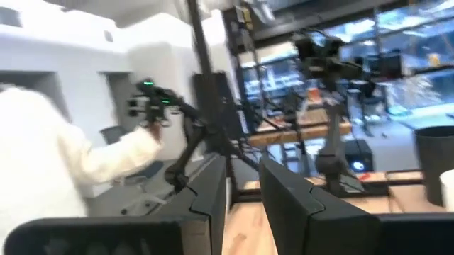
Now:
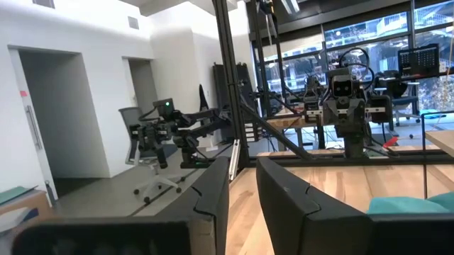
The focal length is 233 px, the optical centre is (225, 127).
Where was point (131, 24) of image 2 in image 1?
[107, 37]
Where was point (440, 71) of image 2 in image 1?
[404, 74]
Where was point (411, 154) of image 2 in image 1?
[379, 186]
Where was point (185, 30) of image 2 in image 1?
[162, 42]
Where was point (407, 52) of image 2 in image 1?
[375, 58]
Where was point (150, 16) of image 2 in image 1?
[126, 28]
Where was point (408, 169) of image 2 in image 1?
[379, 202]
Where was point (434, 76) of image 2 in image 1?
[399, 79]
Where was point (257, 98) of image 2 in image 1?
[239, 111]
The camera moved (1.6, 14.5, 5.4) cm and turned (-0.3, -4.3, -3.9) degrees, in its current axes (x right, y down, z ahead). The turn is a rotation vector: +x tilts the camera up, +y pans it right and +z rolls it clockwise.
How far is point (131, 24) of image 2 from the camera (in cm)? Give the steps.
Match in image 1: (107, 37)
Lens distortion: small
Corrected for the turn = (107, 37) rotated by (0.3, 4.3, 3.9) degrees = (134, 32)
Parallax in y = 32 - 24 = 8 px, too small to triangulate
Estimated depth ~ 464.4 cm
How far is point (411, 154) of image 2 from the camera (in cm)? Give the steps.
Match in image 1: (379, 186)
Lens distortion: small
Corrected for the turn = (379, 186) rotated by (0.3, 4.3, 3.9) degrees = (401, 199)
Parallax in y = 199 - 154 = 45 px
Pixels from centre = 199 - 127 = 72 px
Depth = (focal length * move down - pixels from centre * move ahead) / parallax = (233 * 14.5 - 72 * 5.4) / 45 = (3378.5 - 388.8) / 45 = 2989.7 / 45 = 66.4 cm
